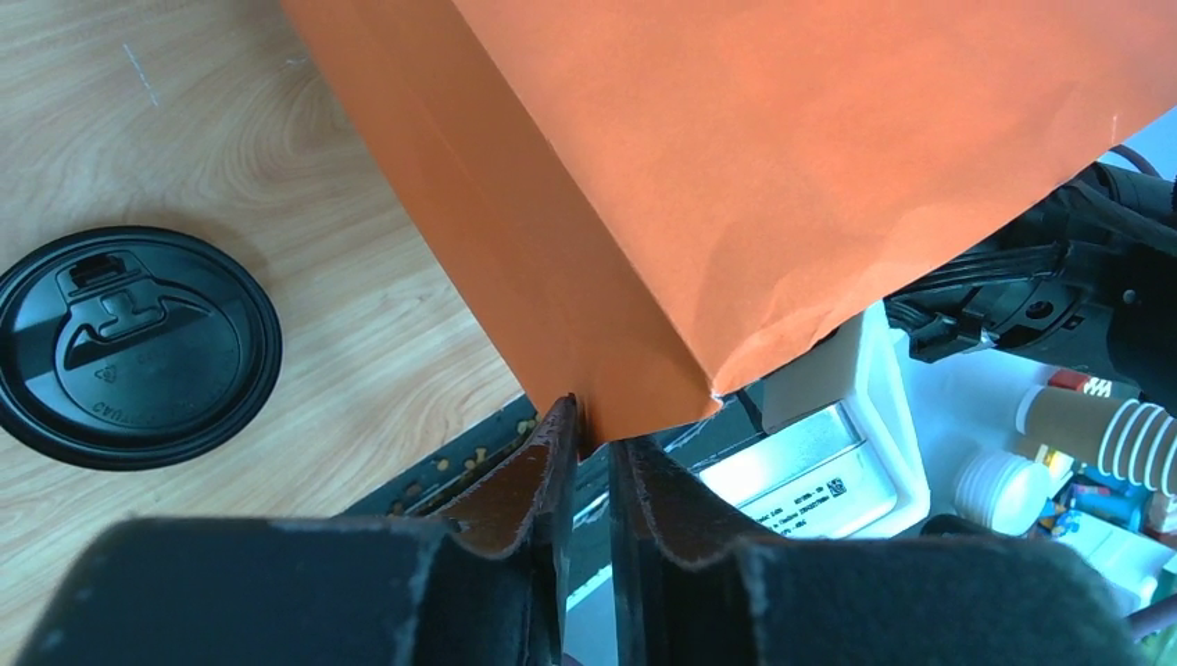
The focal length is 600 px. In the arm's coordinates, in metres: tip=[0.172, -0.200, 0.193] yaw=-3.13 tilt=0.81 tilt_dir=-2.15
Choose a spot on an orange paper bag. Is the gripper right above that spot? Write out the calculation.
Orange paper bag: pixel (689, 169)
Going straight down, the gripper lands at: (408, 293)
Error right in the picture ~ 0.000 m
Error up in the picture ~ 0.057 m
Picture right, in the arm's axes = (cos(yaw), sin(yaw)) = (cos(-3.13), sin(-3.13)) = (-1.000, -0.012)
Picture up, in the arm's axes = (-sin(yaw), cos(yaw)) = (0.012, -1.000)
Move = error right * picture right + error up * picture up = 0.000 * (-1.000, -0.012) + 0.057 * (0.012, -1.000) = (0.001, -0.057) m
Target = tip + move = (0.172, -0.200) + (0.001, -0.057) = (0.173, -0.257) m
Distance to move = sqrt(0.001**2 + (-0.057)**2) = 0.057 m
Lined up (within 0.02 m)? 0.057 >= 0.02, so no
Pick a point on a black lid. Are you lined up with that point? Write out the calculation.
Black lid: pixel (140, 333)
Going straight down, the gripper lands at: (408, 293)
Error right in the picture ~ -0.108 m
Error up in the picture ~ -0.003 m
Picture right, in the arm's axes = (cos(yaw), sin(yaw)) = (cos(-3.13), sin(-3.13)) = (-1.000, -0.012)
Picture up, in the arm's axes = (-sin(yaw), cos(yaw)) = (0.012, -1.000)
Move = error right * picture right + error up * picture up = -0.108 * (-1.000, -0.012) + (-0.003) * (0.012, -1.000) = (0.108, 0.004) m
Target = tip + move = (0.172, -0.200) + (0.108, 0.004) = (0.280, -0.196) m
Distance to move = sqrt(0.108**2 + 0.004**2) = 0.108 m
Lined up (within 0.02 m)? 0.108 >= 0.02, so no
